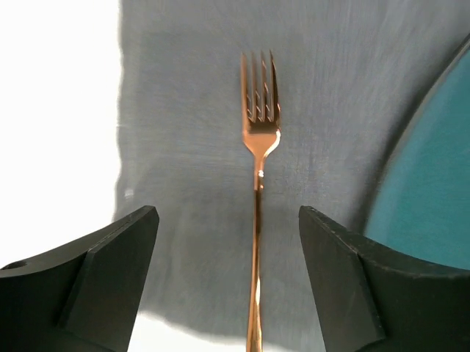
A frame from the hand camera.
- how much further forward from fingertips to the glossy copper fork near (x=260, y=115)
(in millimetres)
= 57
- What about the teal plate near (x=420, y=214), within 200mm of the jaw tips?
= yes
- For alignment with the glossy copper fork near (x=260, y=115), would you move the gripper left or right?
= right
